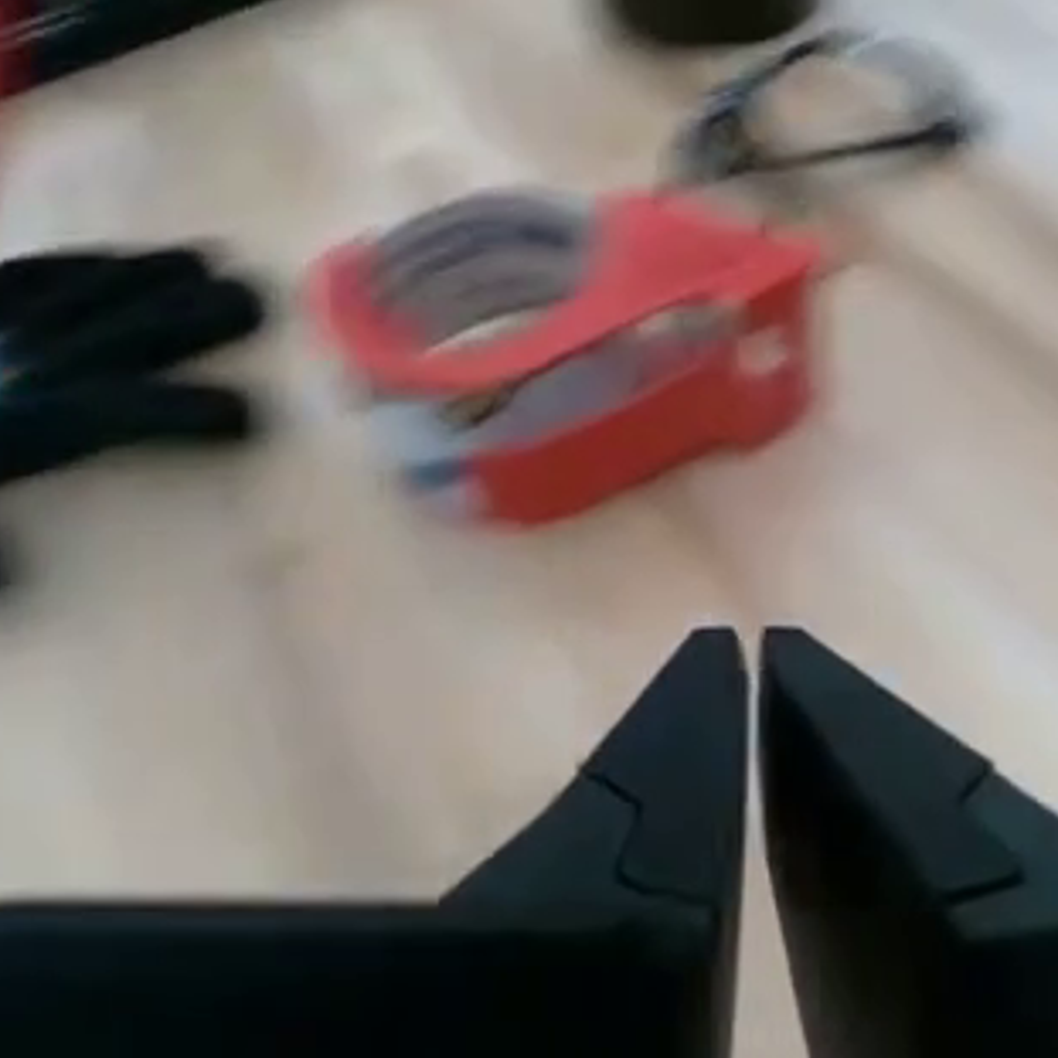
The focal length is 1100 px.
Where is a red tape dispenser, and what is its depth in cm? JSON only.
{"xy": [573, 338], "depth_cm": 27.1}
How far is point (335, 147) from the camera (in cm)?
44.1
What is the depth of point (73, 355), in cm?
34.6
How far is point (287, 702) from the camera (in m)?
0.28
